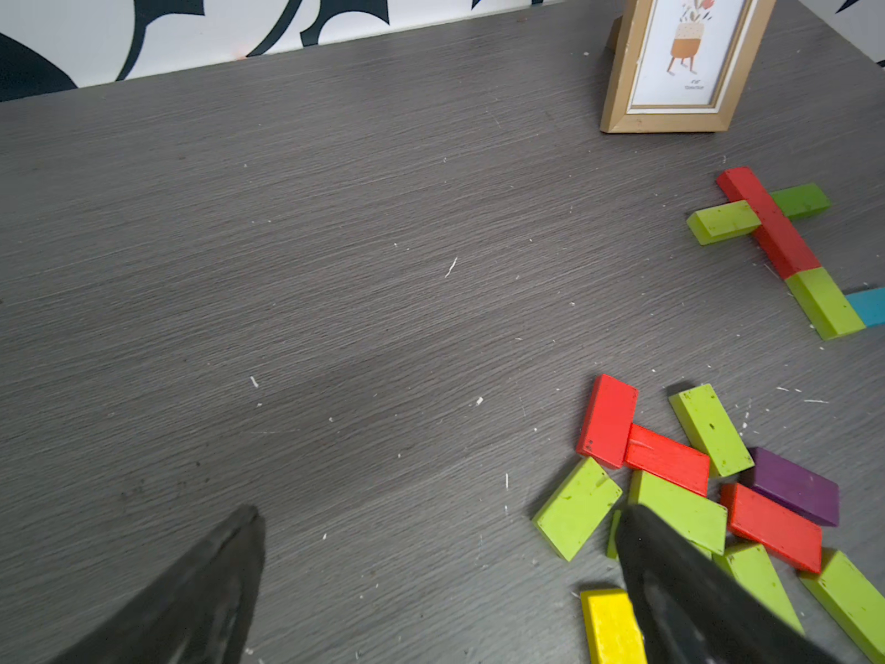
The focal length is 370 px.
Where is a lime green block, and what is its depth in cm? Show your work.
Location: (585, 496)
Endpoints: (549, 542), (605, 473)
Size in the image = √((605 − 549)² + (542 − 473)²) = 89 px
True size ≈ 5.9 cm
Depth = focal length × true size ÷ size in the image = 370 × 5.9 ÷ 89 = 24.5 cm
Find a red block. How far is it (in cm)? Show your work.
Location: (762, 522)
Endpoints: (763, 544), (783, 507)
Size in the image = √((783 − 763)² + (544 − 507)²) = 42 px
True size ≈ 2.9 cm
Depth = focal length × true size ÷ size in the image = 370 × 2.9 ÷ 42 = 25.5 cm
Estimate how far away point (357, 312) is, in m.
0.318
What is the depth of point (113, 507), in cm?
25.0
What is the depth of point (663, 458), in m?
0.265
